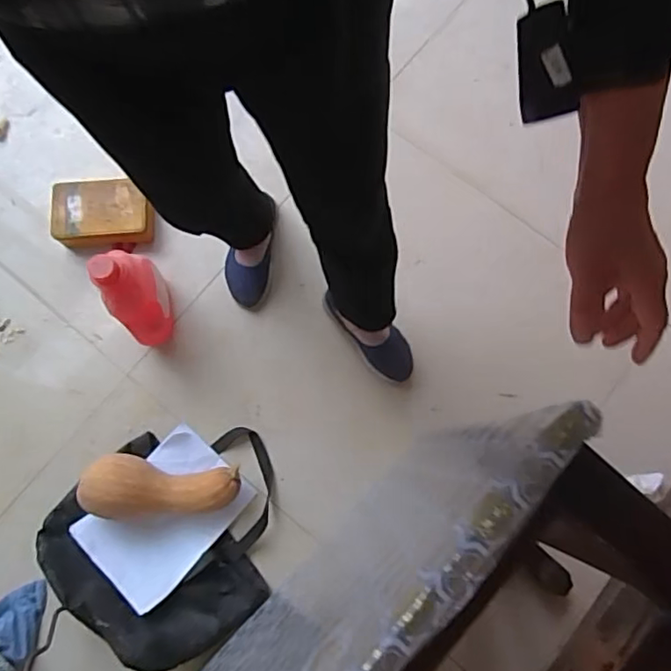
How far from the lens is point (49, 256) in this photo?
128.9 centimetres

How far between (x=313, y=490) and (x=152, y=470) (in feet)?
1.018

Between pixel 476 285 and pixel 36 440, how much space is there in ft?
3.226

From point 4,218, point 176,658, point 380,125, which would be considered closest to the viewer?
point 380,125

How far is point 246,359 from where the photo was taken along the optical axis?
3.918ft

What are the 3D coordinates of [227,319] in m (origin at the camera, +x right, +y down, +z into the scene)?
(-0.227, -0.034, 1.204)

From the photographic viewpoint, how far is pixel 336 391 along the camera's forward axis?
1186 mm

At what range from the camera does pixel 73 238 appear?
3.924 feet

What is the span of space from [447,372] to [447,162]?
0.461 m

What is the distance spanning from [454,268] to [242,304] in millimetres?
468

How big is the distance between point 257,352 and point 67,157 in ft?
1.985

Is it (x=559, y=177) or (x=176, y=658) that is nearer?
(x=176, y=658)

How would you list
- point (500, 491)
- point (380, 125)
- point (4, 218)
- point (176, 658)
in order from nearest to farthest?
point (500, 491) < point (380, 125) < point (176, 658) < point (4, 218)

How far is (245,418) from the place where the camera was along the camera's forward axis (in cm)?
116.8

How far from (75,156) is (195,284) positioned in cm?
39.7

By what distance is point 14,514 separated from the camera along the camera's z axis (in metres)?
1.129

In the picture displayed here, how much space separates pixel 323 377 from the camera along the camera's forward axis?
1.192 m

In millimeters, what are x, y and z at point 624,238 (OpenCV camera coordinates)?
(200, -67, 395)

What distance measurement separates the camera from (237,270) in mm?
1208

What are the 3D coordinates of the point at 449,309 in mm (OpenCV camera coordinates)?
(248, -56, 1245)

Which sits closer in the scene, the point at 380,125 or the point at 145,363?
the point at 380,125

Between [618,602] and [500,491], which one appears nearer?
[500,491]

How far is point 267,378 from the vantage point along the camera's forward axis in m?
1.189
